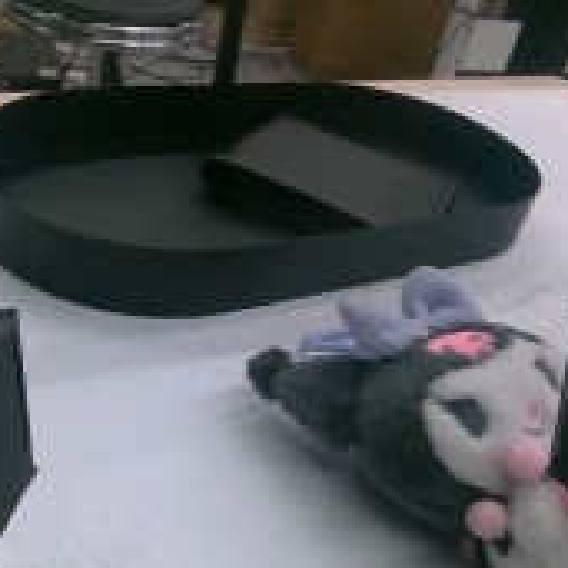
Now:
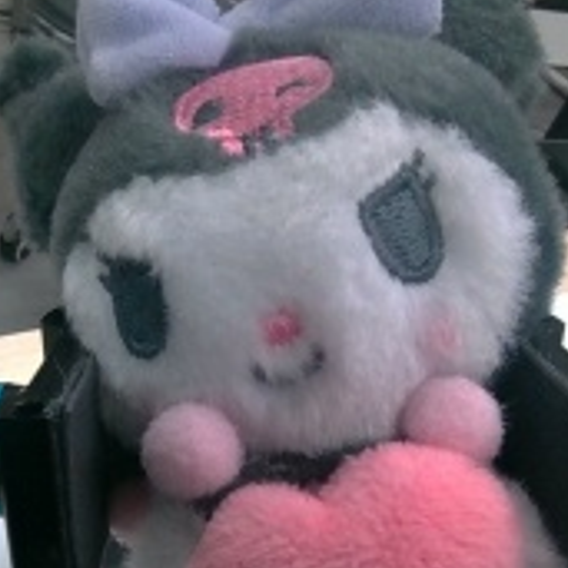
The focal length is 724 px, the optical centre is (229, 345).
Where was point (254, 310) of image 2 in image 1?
moved
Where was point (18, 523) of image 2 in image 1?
on the gripper
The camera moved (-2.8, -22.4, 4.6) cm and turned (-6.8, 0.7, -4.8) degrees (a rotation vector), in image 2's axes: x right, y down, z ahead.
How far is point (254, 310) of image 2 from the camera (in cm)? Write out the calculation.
In image 1: it moved, so can't triangulate
Depth ≈ 8.5 cm
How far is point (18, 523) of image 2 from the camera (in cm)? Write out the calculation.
In image 1: it moves with the camera, so can't triangulate
Depth ≈ 8.3 cm
